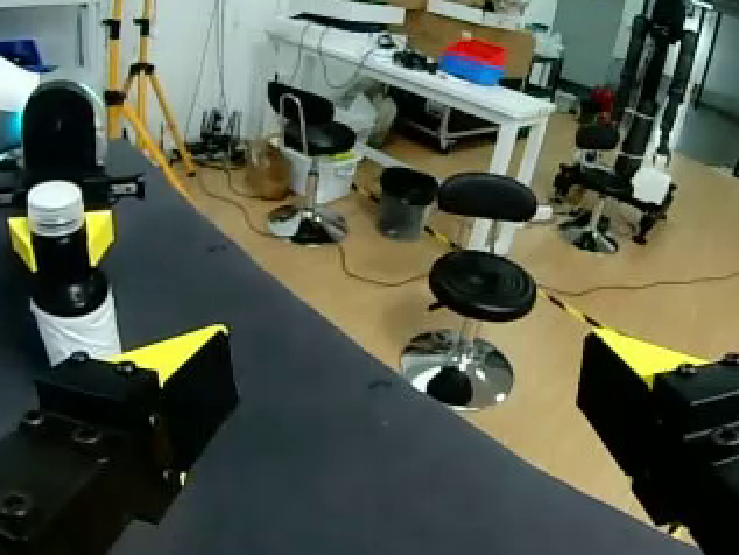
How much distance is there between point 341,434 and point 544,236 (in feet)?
8.253

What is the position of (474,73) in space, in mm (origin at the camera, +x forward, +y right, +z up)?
(1845, 425, 824)

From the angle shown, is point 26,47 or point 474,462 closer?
point 474,462

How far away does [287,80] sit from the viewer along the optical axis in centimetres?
260.0

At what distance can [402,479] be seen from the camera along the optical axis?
385mm

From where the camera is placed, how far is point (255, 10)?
243.1cm

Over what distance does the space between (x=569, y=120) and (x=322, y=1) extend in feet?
11.728

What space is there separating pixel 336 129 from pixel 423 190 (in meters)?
0.566

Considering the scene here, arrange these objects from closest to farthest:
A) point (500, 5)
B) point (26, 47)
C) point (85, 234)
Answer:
point (85, 234) → point (26, 47) → point (500, 5)

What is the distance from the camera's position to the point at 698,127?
4.297 meters

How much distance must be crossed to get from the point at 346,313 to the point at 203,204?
1.008 m

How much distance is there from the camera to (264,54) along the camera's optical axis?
2.652 m

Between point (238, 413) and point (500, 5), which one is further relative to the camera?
point (500, 5)

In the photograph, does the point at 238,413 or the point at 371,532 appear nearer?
the point at 371,532

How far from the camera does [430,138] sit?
349.2 centimetres

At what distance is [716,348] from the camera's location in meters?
1.915

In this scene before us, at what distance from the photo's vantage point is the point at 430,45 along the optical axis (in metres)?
2.855

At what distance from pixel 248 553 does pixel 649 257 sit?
2915 millimetres

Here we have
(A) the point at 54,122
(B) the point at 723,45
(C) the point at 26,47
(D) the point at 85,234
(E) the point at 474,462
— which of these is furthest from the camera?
(B) the point at 723,45

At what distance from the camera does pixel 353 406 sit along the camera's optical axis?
1.458 ft

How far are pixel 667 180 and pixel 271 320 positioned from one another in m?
3.126

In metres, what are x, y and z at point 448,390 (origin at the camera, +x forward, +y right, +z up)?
(1.573, 0.250, -0.376)

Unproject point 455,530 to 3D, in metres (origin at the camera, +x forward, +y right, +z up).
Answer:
(0.348, 0.061, -0.203)
